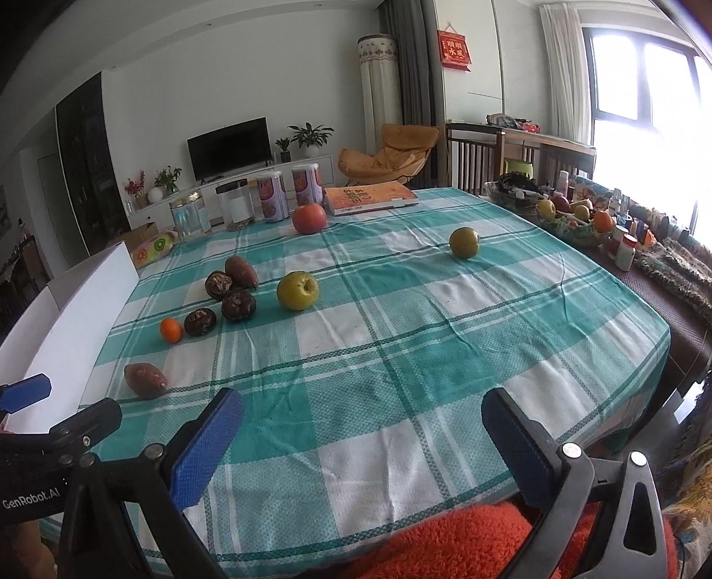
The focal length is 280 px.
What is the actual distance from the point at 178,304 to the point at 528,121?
318.4 centimetres

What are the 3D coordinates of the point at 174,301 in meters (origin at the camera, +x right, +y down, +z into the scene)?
(-0.302, 0.016, 0.401)

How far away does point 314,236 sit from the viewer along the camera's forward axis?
1.781 feet

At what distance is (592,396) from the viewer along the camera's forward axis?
0.605ft

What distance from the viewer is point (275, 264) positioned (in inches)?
18.05

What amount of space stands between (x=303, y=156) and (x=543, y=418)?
120.32 inches

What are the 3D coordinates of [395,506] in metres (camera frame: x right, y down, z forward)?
(0.026, 0.146, 0.147)

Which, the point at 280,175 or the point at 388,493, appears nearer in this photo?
the point at 388,493

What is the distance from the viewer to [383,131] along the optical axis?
2376 millimetres

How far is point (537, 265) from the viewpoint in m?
0.387

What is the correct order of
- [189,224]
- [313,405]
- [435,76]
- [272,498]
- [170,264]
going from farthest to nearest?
[435,76], [189,224], [170,264], [313,405], [272,498]

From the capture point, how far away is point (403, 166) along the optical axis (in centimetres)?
181.1

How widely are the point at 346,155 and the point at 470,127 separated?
102.3cm

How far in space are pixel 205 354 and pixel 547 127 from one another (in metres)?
3.774

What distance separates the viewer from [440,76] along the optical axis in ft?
6.284

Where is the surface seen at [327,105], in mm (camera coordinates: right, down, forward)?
(-314, -1979, 2549)

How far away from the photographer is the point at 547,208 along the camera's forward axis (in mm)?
661

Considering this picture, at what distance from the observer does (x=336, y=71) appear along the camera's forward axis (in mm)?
2365

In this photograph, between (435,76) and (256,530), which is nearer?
(256,530)

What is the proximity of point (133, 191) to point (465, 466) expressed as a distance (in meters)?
3.572

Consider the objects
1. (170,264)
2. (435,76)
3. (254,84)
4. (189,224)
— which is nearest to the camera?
(170,264)

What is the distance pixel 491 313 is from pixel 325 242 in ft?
1.053

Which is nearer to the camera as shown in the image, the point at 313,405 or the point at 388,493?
the point at 388,493
